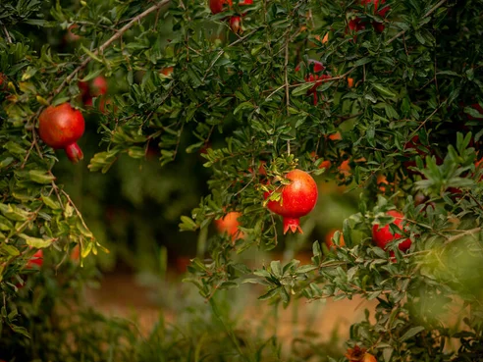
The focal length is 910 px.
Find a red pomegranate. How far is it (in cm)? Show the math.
Position in the image: (295, 199)
Opposite edges: (284, 232), (305, 172)
Size in the image = sqrt((305 - 284)^2 + (232 - 172)^2) = 64 px
Actual size: about 10.2 cm
Distance from the camera = focal length * actual size / size in the image = 910 * 10.2 / 64 = 145.0 cm
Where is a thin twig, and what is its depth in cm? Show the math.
Position in the image: (287, 87)
Opposite edges: (287, 34), (289, 155)
Size in the image = sqrt((289 - 287)^2 + (155 - 34)^2) = 121 px
Actual size: about 19.5 cm
Distance from the camera = focal length * actual size / size in the image = 910 * 19.5 / 121 = 146.7 cm
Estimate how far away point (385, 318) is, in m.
1.508
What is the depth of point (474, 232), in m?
1.428
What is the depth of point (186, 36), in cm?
147.0
